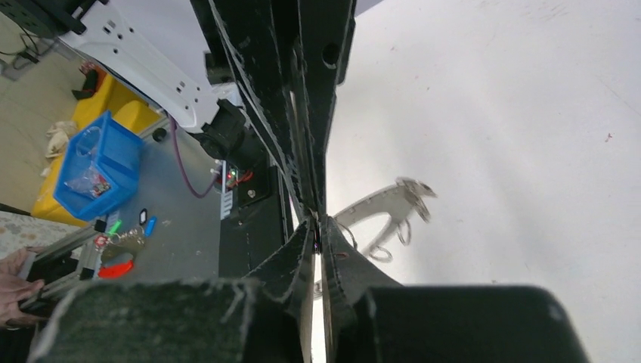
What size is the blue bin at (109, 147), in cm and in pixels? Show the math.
Physical span ≈ 24.2 cm
Opposite edges: (63, 205), (134, 134)
Span in pixels = √((134 − 63)² + (205 − 134)²) = 100 px
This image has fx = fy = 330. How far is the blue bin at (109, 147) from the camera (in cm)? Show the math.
Depth = focal length × physical span / span in pixels = 330 × 24.2 / 100 = 79.9 cm
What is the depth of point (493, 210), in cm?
38.2
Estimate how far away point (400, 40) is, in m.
0.597
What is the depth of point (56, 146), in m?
2.469
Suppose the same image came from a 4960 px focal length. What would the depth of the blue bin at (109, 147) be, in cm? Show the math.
Depth = focal length × physical span / span in pixels = 4960 × 24.2 / 100 = 1200.3 cm
